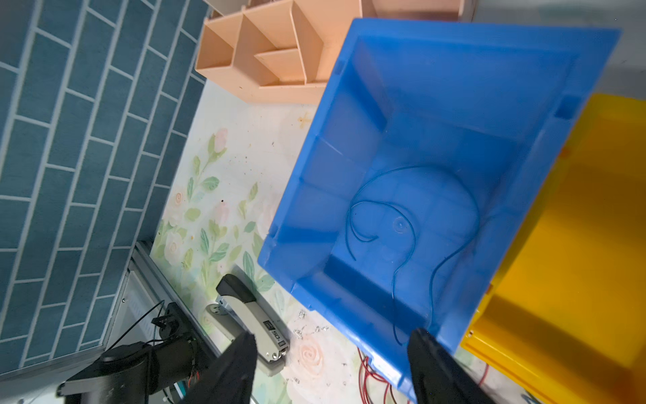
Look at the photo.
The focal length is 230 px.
Seen from my wrist camera, is the blue bin at (458,103) above or below my line, and how far? Up 7.7 centimeters.
Let me know the depth of the blue bin at (458,103). Roughly 19.1 centimeters.
Which way is the yellow plastic bin at (557,329), left or right of the gripper jaws? Right.
How close are the fingertips to the stapler at (236,314), distance-wise? Roughly 28.1 centimeters.
Should the hand be moved left or right to match up with the blue bin at (458,103)? Right.
How far is the yellow plastic bin at (557,329) from where the picture was taken? Roughly 18.4 centimeters.
